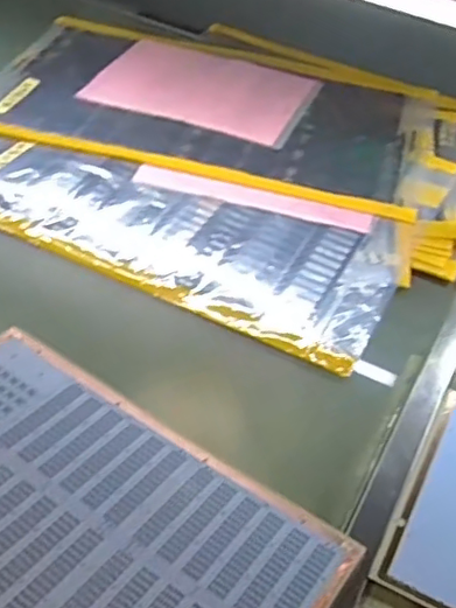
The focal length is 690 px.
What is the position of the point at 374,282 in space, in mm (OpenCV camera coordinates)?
(165, -23, 760)

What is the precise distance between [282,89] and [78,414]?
1.986 ft

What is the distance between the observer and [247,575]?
50.9 cm

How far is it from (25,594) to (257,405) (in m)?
0.30

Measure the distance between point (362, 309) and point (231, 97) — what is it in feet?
1.43

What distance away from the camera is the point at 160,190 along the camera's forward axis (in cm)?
85.1

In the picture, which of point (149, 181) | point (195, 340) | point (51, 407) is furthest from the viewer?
point (149, 181)

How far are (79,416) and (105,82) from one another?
583 millimetres

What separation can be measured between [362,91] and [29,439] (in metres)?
0.70

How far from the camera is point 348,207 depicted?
0.86 meters

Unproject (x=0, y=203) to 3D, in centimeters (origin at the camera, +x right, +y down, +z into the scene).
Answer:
(-26.3, -11.6, 83.6)

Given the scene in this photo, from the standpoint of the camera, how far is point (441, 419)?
648 mm

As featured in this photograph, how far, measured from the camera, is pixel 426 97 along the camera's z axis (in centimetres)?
105.5

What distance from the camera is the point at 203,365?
728 mm

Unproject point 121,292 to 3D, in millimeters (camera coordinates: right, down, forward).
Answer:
(-111, -12, 746)

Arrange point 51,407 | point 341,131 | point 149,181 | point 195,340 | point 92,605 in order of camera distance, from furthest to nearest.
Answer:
point 341,131 > point 149,181 > point 195,340 > point 51,407 > point 92,605

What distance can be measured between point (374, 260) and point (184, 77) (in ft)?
1.46

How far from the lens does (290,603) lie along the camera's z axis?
501 mm

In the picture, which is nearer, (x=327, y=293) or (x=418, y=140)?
(x=327, y=293)

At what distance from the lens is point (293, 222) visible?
83.3 centimetres

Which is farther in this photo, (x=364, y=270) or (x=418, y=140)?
(x=418, y=140)

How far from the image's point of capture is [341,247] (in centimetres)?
80.4

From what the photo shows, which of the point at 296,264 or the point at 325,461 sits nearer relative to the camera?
the point at 325,461
